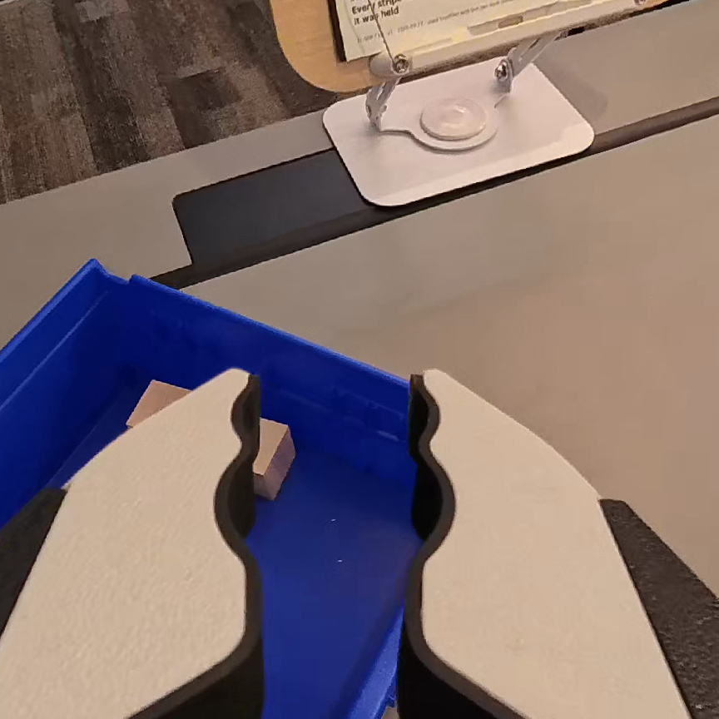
Could you tell me how far apart pixel 256,577 and pixel 419,136 really are?
62.6 cm

What's the range from the camera to pixel 614,7?
51.9 cm

Range to pixel 665,91?
68.5 cm

